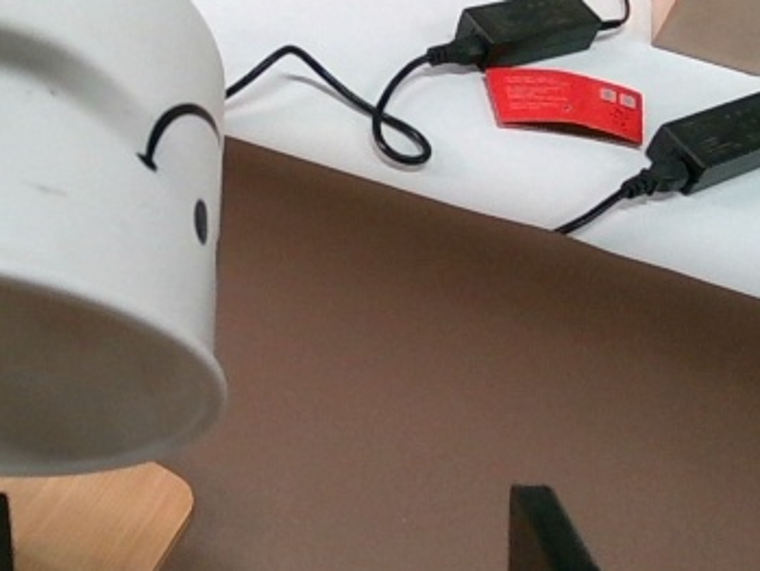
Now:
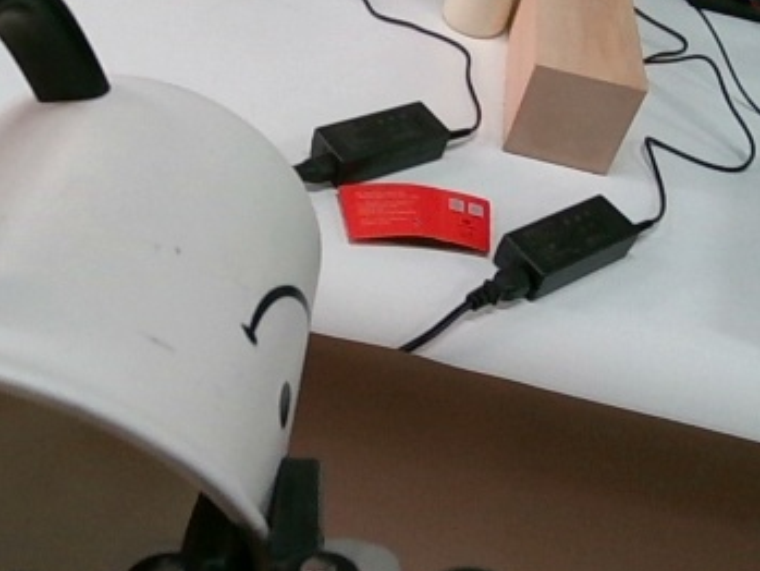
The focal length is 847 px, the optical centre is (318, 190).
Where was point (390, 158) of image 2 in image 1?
[540, 43]
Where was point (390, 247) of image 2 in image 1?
[540, 132]
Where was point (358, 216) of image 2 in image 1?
[507, 100]
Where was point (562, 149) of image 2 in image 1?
[718, 46]
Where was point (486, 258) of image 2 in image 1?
[638, 150]
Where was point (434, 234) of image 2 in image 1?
[586, 121]
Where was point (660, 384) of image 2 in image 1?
out of view
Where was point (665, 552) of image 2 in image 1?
out of view
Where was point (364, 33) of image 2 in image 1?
out of view
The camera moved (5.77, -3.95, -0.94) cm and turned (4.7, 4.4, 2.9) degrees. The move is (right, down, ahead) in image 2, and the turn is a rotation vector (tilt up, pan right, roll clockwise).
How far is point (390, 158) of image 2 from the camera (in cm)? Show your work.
Match in image 1: (540, 43)
Lens distortion: small
Without the rotation = (540, 43) rotated by (-4.7, -4.4, -2.9) degrees = (464, 106)
Shift in x = 464 − 390 = 74 px
Pixels from centre = 464 − 318 = 146 px
Depth = (focal length × move right − pixels from centre × move ahead) / shift = (847 × 5.77 − 146 × (-0.94)) / 74 = (4887.19 − (-137.24)) / 74 = 5024.43 / 74 = 67.9 cm
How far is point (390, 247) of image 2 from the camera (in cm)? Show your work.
Match in image 1: (540, 132)
Lens distortion: small
Without the rotation = (540, 132) rotated by (-4.7, -4.4, -2.9) degrees = (470, 193)
Shift in x = 470 − 390 = 80 px
Pixels from centre = 470 − 318 = 152 px
Depth = (focal length × move right − pixels from centre × move ahead) / shift = (847 × 5.77 − 152 × (-0.94)) / 80 = (4887.19 − (-142.88)) / 80 = 5030.07 / 80 = 62.9 cm
